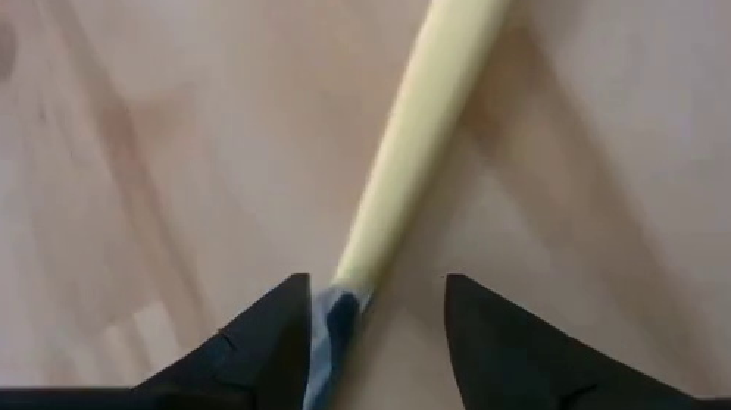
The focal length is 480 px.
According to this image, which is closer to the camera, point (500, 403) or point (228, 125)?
point (500, 403)

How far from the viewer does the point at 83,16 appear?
16.0 centimetres

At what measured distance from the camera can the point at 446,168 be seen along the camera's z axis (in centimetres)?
13.0

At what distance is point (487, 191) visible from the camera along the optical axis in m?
0.127

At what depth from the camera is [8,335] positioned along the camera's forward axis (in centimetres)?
13.1

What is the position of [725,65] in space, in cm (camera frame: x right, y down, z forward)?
(9.4, -3.7, 13.0)

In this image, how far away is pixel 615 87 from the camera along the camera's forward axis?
0.131 meters

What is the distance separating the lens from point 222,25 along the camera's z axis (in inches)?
5.96

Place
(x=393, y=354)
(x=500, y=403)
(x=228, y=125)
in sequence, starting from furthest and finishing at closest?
(x=228, y=125) → (x=393, y=354) → (x=500, y=403)

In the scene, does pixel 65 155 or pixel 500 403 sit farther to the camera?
pixel 65 155

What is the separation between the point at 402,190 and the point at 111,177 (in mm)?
89

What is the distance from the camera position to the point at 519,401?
0.071m

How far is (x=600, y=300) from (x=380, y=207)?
0.058 metres

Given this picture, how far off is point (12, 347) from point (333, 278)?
9.6cm

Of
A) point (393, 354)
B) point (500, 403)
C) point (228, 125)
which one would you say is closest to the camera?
point (500, 403)

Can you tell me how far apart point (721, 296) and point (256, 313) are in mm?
107

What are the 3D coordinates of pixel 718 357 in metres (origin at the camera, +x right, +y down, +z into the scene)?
(0.080, 0.035, 0.111)

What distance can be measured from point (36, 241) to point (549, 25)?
0.537 feet

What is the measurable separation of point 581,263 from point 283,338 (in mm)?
81

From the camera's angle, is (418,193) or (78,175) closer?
(418,193)

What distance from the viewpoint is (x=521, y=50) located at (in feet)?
0.451

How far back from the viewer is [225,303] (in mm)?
126

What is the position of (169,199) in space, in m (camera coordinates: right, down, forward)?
(-0.057, -0.002, 0.137)
